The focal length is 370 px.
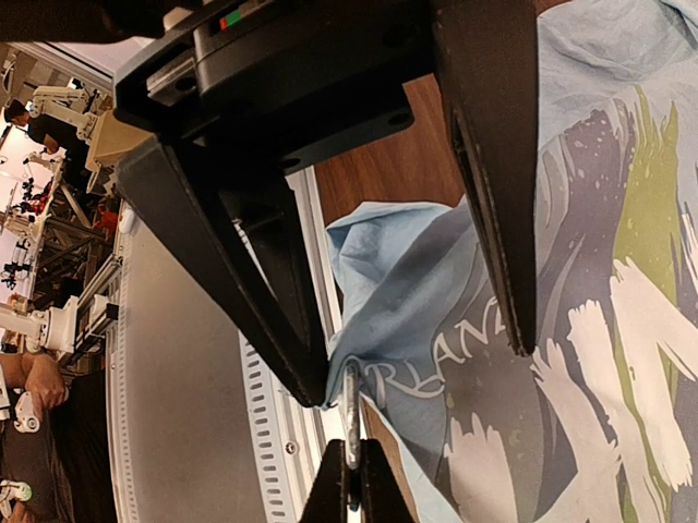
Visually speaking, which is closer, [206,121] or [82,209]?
[206,121]

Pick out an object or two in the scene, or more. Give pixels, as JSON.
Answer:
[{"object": "brooch", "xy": [349, 405]}]

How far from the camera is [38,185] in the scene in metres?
2.519

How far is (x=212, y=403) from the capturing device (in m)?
0.357

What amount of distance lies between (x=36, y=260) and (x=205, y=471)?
305.0cm

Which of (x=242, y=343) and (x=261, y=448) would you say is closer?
(x=261, y=448)

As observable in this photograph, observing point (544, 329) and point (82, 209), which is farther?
point (82, 209)

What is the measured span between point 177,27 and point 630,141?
23.5 centimetres

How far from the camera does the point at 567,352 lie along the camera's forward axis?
0.522ft

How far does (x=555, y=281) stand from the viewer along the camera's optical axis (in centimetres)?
17.5

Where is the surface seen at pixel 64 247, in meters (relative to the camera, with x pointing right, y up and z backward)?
(-2.834, 0.112, -2.861)

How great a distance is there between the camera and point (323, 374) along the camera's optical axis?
0.336 feet

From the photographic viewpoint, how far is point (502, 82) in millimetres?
59

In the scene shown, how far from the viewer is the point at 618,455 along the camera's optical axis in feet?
0.407

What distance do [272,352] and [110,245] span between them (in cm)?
366.2

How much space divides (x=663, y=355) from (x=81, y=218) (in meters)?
3.852

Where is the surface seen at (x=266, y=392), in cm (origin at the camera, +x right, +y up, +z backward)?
(-7.9, -12.0, -31.3)

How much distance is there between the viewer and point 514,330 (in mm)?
78
